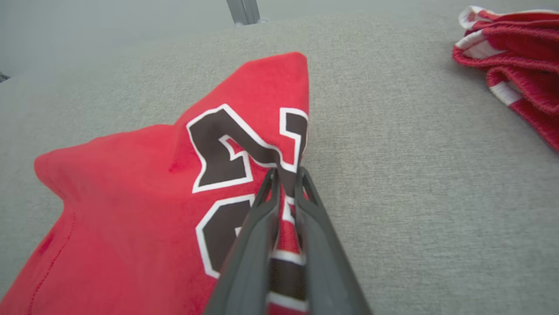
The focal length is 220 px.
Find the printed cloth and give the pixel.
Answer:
(244, 148)

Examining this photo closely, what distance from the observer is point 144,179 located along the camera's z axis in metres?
0.152

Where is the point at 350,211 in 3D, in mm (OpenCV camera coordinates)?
(48, 37, 142)

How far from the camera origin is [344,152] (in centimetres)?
16.4

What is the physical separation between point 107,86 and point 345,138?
0.301 metres

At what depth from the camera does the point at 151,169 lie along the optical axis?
15.6cm

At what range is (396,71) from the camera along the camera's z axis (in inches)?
7.99

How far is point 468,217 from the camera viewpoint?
5.13 inches

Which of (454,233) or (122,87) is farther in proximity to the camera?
(122,87)

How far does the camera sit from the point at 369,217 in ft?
0.455

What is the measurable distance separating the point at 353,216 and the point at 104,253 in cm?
17.2

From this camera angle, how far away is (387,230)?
13.4cm

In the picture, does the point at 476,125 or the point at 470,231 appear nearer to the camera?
the point at 470,231

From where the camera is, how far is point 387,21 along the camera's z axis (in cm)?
25.7

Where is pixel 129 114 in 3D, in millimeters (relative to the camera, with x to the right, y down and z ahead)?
(-161, -44, 229)

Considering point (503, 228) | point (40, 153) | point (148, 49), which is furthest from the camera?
point (148, 49)

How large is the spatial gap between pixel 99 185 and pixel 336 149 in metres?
0.182

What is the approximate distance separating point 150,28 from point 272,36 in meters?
0.543
